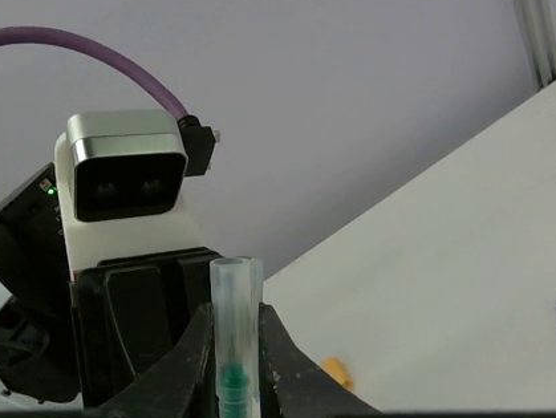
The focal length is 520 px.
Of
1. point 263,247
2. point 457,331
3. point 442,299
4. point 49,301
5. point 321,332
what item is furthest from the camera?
point 263,247

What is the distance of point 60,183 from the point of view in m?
0.21

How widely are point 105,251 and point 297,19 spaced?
0.56 metres

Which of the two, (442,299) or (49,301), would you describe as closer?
(49,301)

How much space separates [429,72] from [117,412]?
0.79 metres

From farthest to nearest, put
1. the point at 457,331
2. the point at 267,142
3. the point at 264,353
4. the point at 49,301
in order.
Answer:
1. the point at 267,142
2. the point at 457,331
3. the point at 49,301
4. the point at 264,353

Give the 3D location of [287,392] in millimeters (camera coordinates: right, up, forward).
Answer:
(2, -31, 85)

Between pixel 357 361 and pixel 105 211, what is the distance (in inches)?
15.43

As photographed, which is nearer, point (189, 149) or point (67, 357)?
point (189, 149)

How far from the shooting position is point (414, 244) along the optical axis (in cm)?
64.5

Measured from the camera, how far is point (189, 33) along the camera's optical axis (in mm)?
654

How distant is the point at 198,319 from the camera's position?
13.2 cm

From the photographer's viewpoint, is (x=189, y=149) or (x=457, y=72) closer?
(x=189, y=149)

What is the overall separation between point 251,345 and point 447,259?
0.49 meters

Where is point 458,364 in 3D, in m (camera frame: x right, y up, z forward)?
(0.165, -0.143, 0.476)

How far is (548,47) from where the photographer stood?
0.82 meters

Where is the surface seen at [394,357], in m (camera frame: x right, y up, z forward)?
(0.116, -0.148, 0.515)

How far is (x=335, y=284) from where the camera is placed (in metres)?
0.65

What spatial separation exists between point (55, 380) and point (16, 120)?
0.42 metres

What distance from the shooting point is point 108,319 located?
192 mm

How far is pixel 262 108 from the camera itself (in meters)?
0.72

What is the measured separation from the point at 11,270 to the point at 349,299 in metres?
0.43

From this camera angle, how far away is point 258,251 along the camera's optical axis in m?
0.78
